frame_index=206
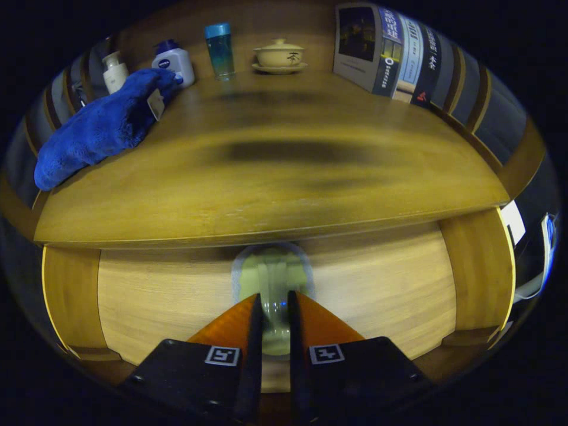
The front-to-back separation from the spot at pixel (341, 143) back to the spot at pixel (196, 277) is 3 inches.
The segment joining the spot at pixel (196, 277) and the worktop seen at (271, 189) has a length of 6 inches.
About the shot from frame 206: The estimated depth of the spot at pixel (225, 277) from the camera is 7 inches.
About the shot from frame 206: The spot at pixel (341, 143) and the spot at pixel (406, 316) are 9 inches apart.
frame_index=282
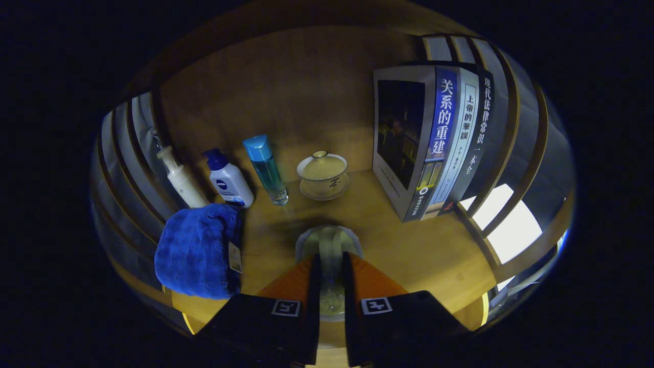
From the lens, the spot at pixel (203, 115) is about 8 inches away.
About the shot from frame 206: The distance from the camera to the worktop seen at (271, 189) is 4 inches.
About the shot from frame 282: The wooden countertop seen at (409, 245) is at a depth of 8 inches.
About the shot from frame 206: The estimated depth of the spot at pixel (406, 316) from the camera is 6 inches.
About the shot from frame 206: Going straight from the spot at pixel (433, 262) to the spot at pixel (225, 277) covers 10 inches.
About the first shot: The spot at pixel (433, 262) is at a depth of 8 inches.
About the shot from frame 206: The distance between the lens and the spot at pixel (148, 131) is 6 inches.
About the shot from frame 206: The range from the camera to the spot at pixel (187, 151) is 5 inches.
